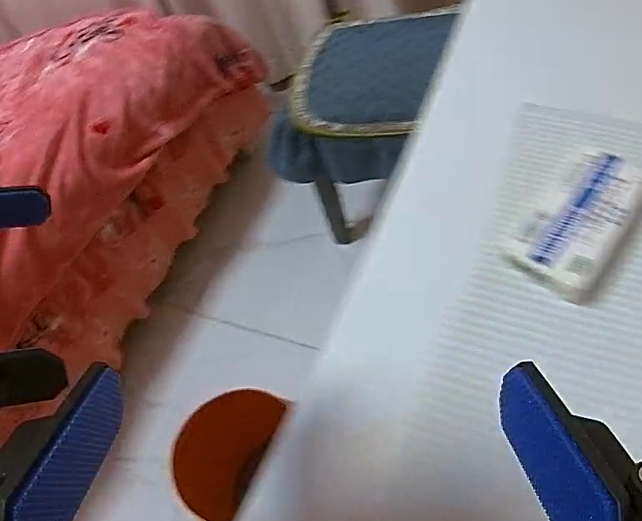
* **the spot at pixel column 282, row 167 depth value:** 102.6 cm.
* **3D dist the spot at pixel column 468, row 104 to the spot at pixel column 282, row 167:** 65.3 cm.
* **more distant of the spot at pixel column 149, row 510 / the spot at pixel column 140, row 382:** The spot at pixel column 140, row 382.
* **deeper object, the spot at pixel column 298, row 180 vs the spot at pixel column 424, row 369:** The spot at pixel column 298, row 180.
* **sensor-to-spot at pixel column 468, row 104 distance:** 40.8 cm.
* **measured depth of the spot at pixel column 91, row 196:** 99.2 cm.
